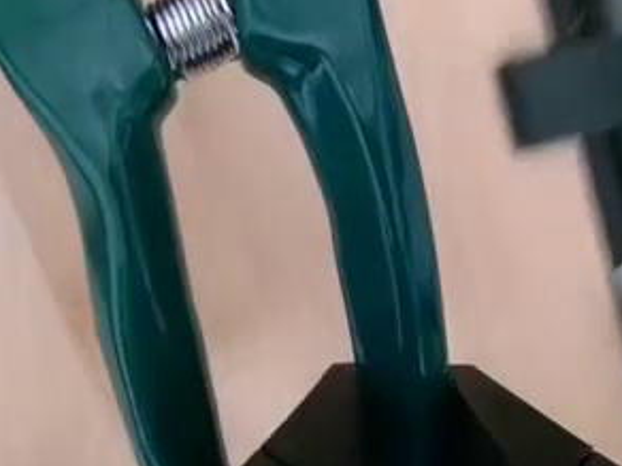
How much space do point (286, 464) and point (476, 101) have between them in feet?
0.498

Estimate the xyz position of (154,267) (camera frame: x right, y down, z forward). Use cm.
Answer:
(-2.0, 0.5, 9.1)

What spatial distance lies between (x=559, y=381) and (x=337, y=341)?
7.5 centimetres

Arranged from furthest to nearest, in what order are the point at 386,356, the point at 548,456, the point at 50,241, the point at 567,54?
the point at 567,54, the point at 50,241, the point at 386,356, the point at 548,456

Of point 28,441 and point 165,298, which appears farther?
point 28,441

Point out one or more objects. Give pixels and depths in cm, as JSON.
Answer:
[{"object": "pruning shears", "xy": [316, 90], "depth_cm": 8.6}]

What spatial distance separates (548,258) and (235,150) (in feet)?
0.328

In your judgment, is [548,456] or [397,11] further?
[397,11]

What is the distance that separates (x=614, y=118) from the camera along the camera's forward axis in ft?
0.669

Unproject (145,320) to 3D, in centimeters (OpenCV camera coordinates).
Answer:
(-2.2, 1.2, 9.1)

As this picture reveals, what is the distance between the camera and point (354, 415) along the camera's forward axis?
0.273 feet

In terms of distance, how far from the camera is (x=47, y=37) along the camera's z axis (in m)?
0.088

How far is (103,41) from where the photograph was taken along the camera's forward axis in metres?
0.088

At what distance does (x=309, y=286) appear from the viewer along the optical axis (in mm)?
193

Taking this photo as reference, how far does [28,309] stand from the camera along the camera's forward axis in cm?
17.8

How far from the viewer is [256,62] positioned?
0.088 m

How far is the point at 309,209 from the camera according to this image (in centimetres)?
19.1

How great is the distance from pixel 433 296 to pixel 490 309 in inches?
4.80
